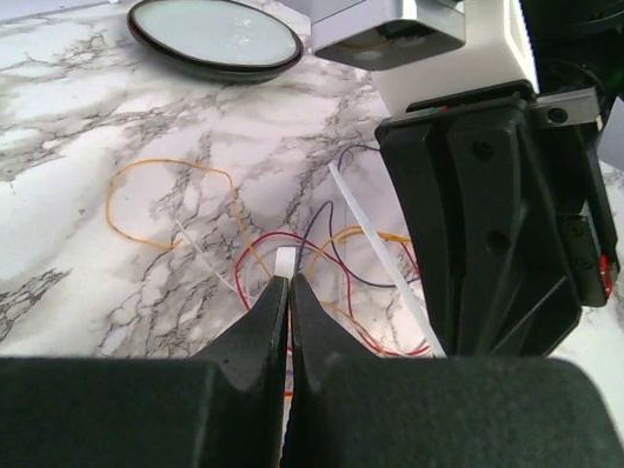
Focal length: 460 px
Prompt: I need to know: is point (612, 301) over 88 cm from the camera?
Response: No.

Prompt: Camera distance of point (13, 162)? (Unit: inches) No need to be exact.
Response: 13 in.

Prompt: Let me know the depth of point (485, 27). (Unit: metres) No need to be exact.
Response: 0.15 m.

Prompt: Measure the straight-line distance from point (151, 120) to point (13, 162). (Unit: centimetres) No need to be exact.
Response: 12 cm.

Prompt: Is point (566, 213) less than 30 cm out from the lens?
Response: Yes.

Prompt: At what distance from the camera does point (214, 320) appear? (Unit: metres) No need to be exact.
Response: 0.29 m.

